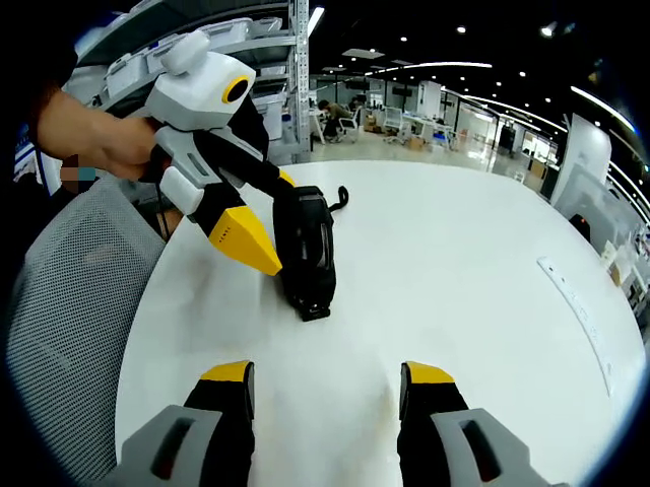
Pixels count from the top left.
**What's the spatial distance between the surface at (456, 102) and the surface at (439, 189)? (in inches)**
223 in.

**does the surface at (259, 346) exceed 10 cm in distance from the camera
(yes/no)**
Yes.

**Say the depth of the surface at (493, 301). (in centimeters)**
19 cm.

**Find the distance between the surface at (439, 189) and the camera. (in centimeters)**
41 cm.

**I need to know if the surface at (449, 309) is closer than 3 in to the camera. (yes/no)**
No.

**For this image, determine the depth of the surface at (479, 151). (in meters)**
3.67 m.

